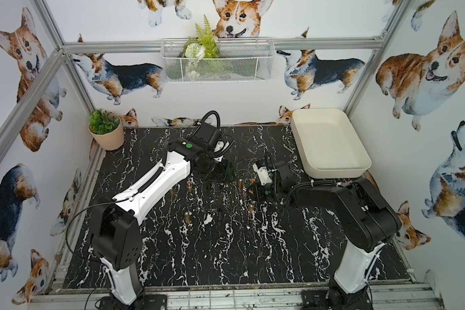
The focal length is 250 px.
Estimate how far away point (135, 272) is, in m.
0.596
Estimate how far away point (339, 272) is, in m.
0.651
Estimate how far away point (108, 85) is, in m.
1.087
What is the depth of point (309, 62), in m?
1.029
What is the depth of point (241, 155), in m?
1.133
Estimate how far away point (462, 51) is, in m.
0.688
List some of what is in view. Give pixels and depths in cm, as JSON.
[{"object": "gold lipstick", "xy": [191, 192], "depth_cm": 101.1}, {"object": "white wire basket", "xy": [192, 59], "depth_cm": 85.9}, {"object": "cream rectangular tray", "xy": [323, 136], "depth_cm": 110.6}, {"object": "fern and white flower", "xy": [201, 50], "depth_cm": 82.7}, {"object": "potted green plant", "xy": [106, 127], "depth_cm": 105.1}]
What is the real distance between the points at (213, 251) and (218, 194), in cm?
21.7
